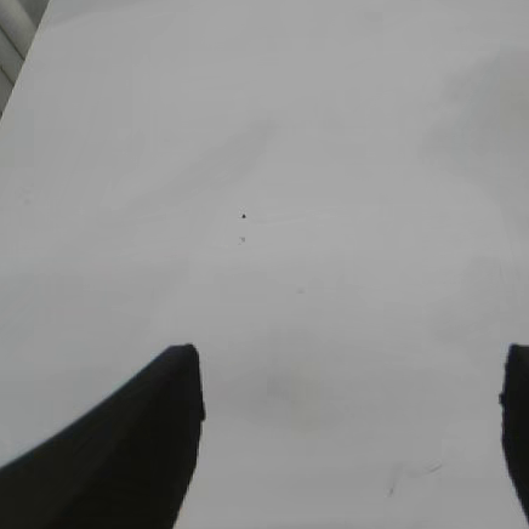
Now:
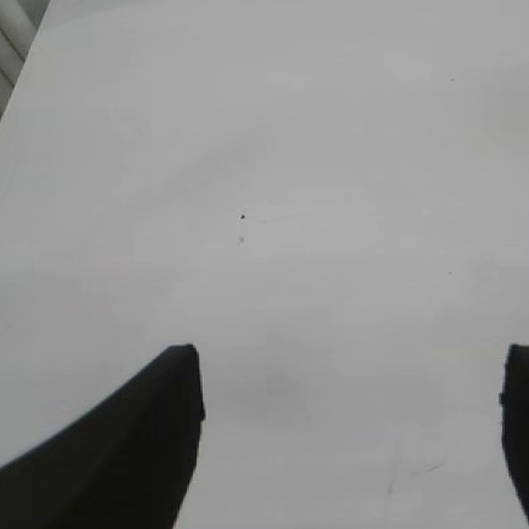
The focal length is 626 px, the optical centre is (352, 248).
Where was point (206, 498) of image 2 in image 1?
[206, 499]
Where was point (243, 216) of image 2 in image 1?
[243, 216]
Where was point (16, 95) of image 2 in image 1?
[15, 93]
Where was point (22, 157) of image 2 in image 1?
[22, 156]
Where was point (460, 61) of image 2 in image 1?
[461, 60]
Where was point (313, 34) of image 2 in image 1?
[314, 33]
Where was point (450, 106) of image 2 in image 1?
[451, 105]
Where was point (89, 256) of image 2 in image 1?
[88, 256]
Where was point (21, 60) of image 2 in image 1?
[21, 58]
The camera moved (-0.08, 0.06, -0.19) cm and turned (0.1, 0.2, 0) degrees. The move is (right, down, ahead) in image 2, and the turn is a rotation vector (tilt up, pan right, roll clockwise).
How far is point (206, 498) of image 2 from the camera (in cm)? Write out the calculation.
Same point in image 1: (206, 499)
Lens distortion: small
Without the rotation = (206, 499) rotated by (-0.1, -0.2, 0) degrees = (204, 500)
Parallax in x = 204 - 206 = -2 px, too small to triangulate
Depth by eye ~ 33.3 cm
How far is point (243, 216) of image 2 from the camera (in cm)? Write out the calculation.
Same point in image 1: (243, 216)
Lens distortion: small
Without the rotation = (243, 216) rotated by (-0.1, -0.2, 0) degrees = (241, 217)
Parallax in x = 241 - 243 = -2 px, too small to triangulate
Depth by eye ~ 44.0 cm
